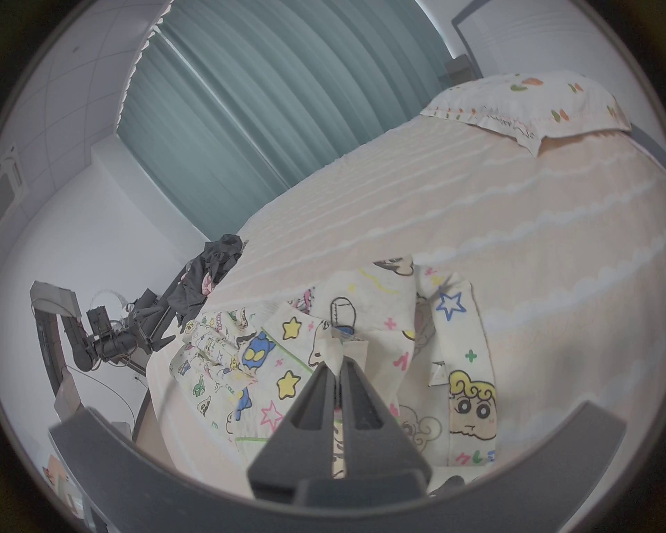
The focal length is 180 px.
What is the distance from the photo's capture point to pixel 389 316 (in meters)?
0.11

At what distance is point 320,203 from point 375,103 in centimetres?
109.5

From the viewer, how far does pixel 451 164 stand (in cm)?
26.1

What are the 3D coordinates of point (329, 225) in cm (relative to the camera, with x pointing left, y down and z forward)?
(0.7, -8.6, 37.0)

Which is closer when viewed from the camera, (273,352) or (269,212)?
(273,352)

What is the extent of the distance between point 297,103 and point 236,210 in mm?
1307

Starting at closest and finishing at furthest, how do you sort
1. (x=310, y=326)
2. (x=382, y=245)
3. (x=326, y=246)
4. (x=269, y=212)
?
(x=310, y=326) < (x=382, y=245) < (x=326, y=246) < (x=269, y=212)

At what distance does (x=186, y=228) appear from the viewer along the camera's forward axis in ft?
6.80

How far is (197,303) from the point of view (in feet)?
1.89

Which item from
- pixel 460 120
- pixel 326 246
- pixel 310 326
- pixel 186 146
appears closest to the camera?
pixel 310 326

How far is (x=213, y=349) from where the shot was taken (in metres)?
0.25

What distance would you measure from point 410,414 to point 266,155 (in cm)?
178.2

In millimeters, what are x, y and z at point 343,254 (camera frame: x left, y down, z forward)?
(-17, -17, 264)

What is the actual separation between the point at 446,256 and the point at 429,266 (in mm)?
20

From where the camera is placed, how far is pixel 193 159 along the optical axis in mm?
1428

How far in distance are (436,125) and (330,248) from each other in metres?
0.60

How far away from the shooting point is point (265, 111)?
1.09 meters

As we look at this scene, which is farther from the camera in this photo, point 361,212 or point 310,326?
point 361,212

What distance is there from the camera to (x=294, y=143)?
126.5cm

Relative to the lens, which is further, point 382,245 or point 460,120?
point 460,120

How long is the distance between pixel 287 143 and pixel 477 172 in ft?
4.92

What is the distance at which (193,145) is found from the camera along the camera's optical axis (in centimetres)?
131.6

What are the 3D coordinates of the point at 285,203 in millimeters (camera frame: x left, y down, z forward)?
(243, -329, 896)
